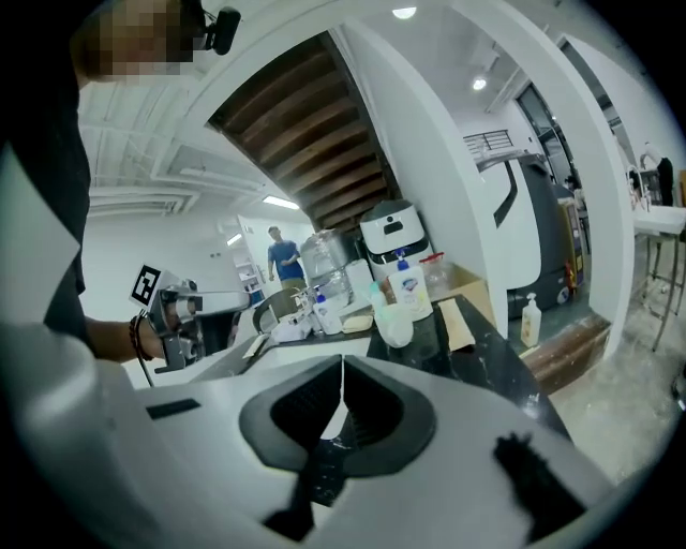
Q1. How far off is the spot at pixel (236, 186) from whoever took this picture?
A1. Around 77.7 in

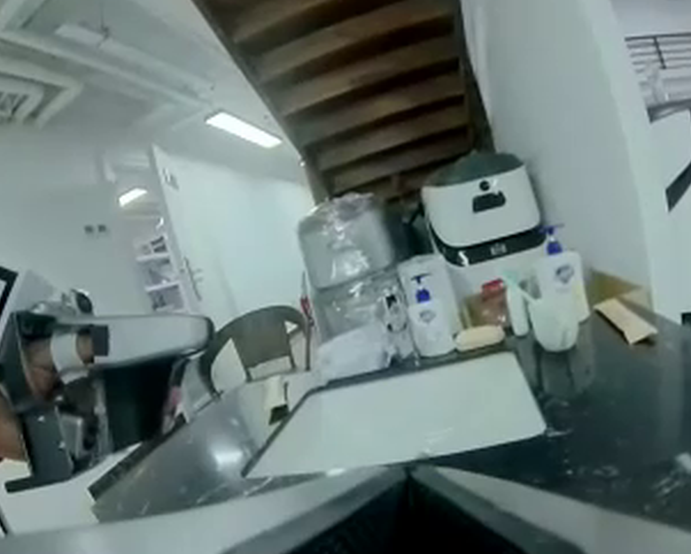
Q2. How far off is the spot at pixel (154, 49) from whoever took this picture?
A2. Around 76.4 in

